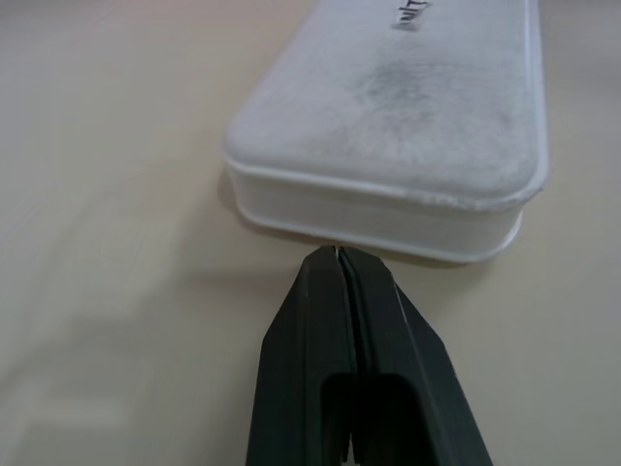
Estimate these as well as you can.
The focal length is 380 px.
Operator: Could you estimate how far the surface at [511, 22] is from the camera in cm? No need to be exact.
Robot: About 13 centimetres.
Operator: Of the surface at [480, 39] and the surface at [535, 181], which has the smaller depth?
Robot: The surface at [535, 181].
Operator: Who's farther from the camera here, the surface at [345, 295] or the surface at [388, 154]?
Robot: The surface at [388, 154].
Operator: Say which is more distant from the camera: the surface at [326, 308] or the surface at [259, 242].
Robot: The surface at [259, 242].
